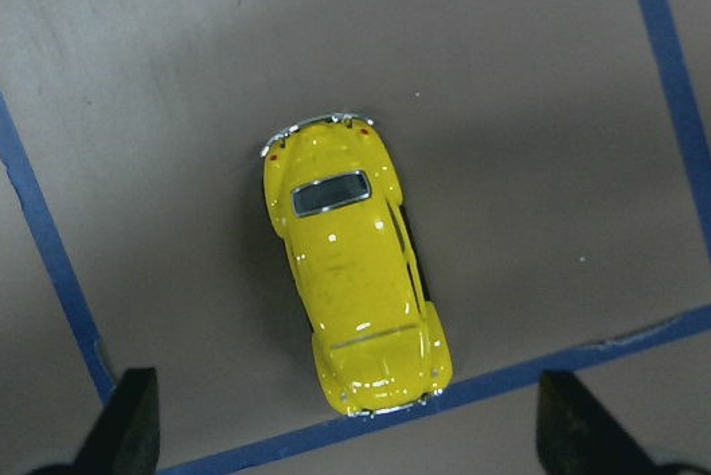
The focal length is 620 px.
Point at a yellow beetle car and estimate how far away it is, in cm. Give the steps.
Location: (333, 195)
Edge pixels: (310, 119), (396, 407)
Apparent size = sqrt((396 - 310)^2 + (407 - 119)^2) = 301 px
Real size ≈ 10.6 cm
Distance = focal length * real size / apparent size = 620 * 10.6 / 301 = 21.8 cm
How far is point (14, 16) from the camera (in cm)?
23.1
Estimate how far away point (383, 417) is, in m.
0.245
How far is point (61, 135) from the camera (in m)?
0.237
